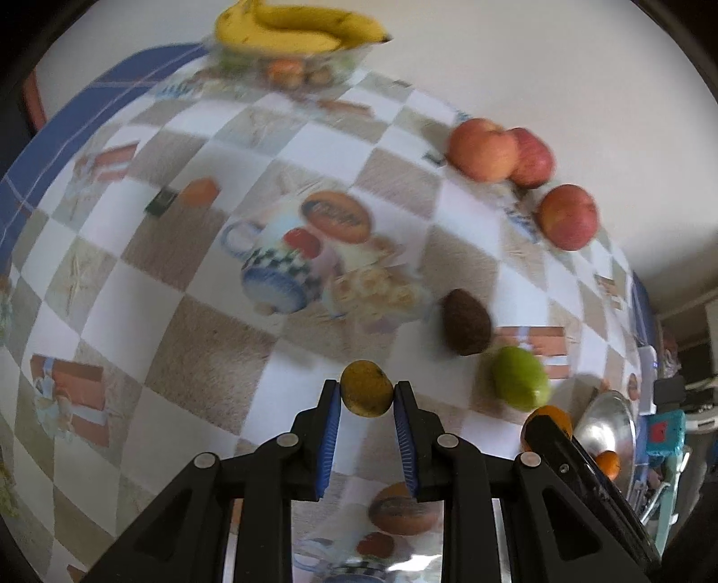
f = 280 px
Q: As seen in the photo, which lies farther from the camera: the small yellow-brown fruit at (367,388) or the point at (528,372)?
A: the point at (528,372)
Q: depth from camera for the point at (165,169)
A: 0.16 m
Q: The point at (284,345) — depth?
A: 0.15 m
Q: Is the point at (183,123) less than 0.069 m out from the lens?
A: no
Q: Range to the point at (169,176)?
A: 0.16 m
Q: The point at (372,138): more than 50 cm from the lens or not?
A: no
